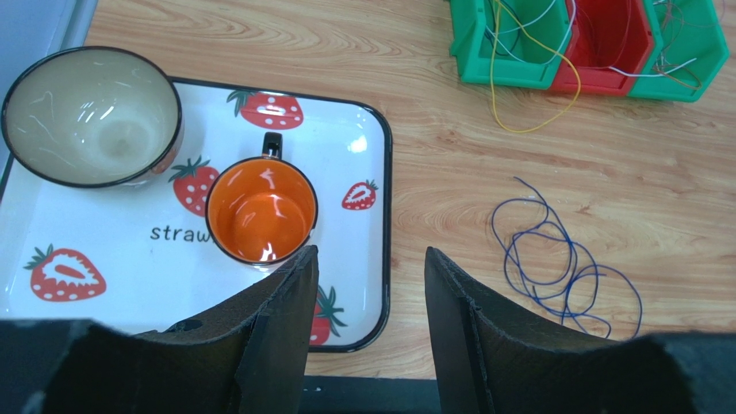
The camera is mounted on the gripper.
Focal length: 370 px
how far is the orange mug off the gripper centerline, left or right?
0.114 meters to the left.
Check the distance from my fingertips to the strawberry-print tray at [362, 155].
Around 0.282 meters.
Along the tool's pointing axis, how far past the tip is the cream bowl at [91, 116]?
Around 0.201 meters.
left shift needed to align gripper with the cream bowl?
Yes.
What is the remaining forward travel for the fingers to reach the orange mug?
Around 0.154 meters.
